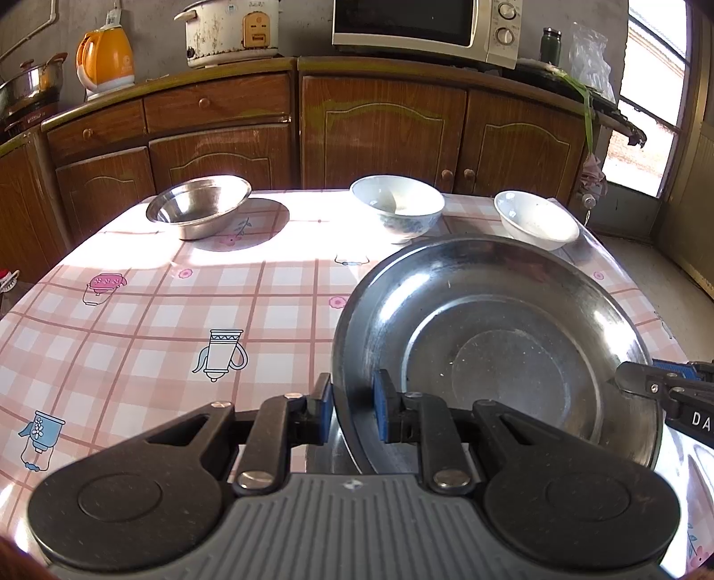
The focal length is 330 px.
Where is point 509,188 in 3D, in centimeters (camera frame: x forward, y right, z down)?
(77.6, 40.7, -30.9)

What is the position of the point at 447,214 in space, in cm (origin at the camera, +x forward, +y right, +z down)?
(54.0, 15.7, -15.5)

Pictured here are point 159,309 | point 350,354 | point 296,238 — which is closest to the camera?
point 350,354

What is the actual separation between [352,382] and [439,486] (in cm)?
9.6

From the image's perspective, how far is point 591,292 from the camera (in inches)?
7.63

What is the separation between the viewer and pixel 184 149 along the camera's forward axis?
67.1 centimetres

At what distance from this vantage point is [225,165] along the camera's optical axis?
714 mm

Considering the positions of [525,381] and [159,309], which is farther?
[159,309]

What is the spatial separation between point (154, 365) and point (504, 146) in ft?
2.753

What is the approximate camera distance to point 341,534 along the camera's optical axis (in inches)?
1.85

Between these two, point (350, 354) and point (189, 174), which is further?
point (189, 174)

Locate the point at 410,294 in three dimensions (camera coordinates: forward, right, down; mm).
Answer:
(204, 34, -7)

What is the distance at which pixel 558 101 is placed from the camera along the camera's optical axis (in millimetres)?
596

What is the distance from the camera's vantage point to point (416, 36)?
583 mm

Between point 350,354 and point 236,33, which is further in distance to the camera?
point 236,33

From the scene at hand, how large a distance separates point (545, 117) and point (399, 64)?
15.47 inches

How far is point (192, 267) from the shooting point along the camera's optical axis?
39.9cm

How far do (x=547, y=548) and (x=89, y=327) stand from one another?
0.440m

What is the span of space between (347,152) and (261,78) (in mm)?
269

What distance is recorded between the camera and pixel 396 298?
0.199m

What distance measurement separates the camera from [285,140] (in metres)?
0.693

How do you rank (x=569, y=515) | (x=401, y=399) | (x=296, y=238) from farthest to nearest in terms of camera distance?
(x=296, y=238) → (x=401, y=399) → (x=569, y=515)

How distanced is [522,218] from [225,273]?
485mm
